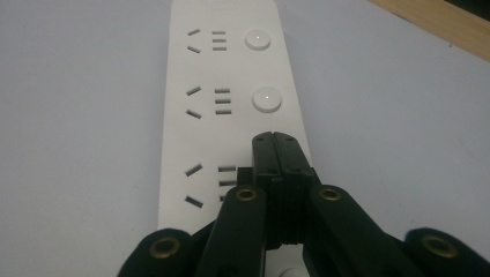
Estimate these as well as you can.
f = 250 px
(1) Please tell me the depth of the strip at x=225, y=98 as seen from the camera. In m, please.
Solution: Roughly 0.125 meters from the viewpoint.
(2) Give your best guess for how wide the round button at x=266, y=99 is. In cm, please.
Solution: It measures about 1.4 centimeters.
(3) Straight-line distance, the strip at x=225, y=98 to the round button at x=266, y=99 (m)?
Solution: Looks like 0.020 meters.
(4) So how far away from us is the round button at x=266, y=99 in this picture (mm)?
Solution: Its depth is about 125 millimeters.
